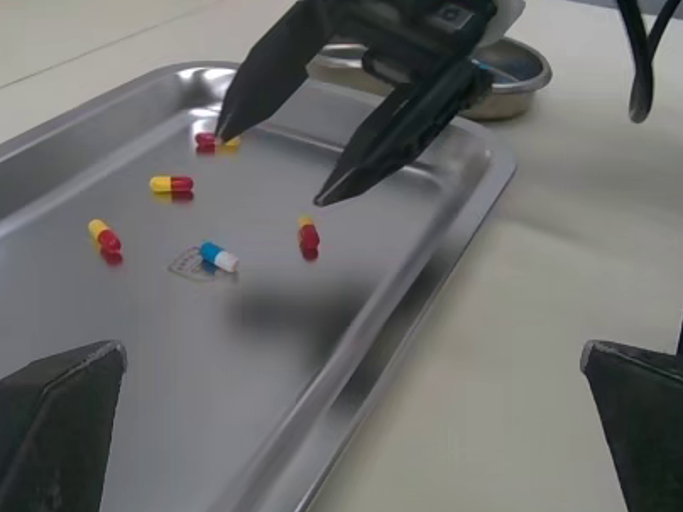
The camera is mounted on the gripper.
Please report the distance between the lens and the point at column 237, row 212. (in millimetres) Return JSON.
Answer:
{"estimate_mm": 312}
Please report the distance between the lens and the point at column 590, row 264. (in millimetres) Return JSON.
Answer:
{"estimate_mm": 307}
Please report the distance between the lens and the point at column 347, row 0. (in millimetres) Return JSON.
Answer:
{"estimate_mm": 265}
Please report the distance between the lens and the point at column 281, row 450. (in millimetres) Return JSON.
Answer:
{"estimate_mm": 198}
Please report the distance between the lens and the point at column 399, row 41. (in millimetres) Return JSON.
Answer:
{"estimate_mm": 262}
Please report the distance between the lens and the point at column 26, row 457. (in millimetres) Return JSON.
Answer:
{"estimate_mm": 64}
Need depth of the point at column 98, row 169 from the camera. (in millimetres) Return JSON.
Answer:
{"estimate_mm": 331}
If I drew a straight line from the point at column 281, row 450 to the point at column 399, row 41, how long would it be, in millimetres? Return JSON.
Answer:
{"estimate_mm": 160}
